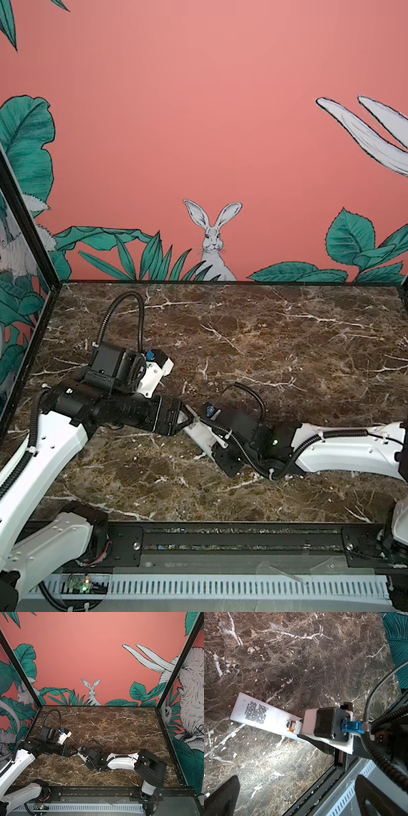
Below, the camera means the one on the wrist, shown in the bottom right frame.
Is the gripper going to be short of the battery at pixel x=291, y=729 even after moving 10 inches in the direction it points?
No
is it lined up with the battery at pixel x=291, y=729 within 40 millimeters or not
No
